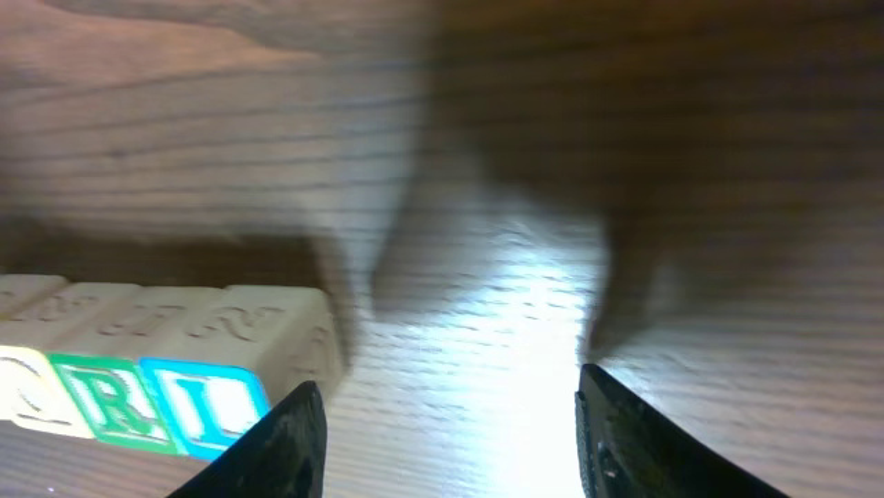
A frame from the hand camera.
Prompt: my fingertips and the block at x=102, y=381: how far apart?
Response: Something like 7.6 cm.

